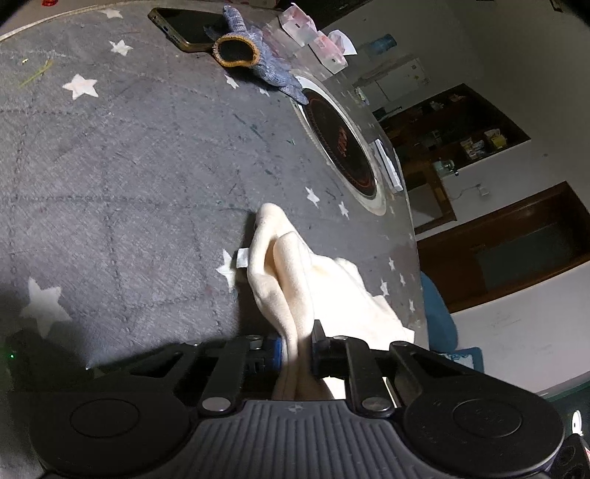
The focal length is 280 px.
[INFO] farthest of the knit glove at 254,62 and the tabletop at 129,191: The knit glove
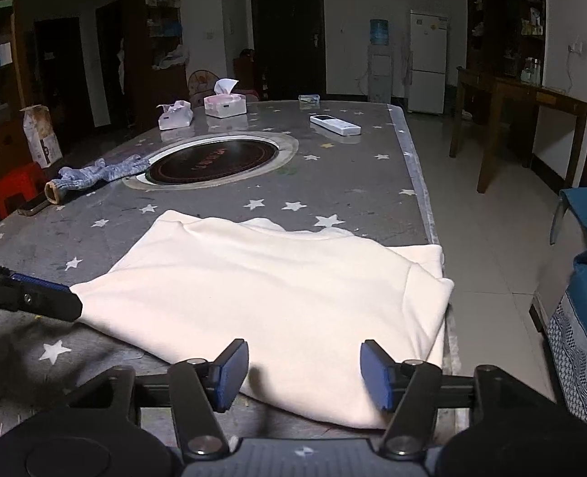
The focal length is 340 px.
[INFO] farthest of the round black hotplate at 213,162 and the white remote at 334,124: The white remote
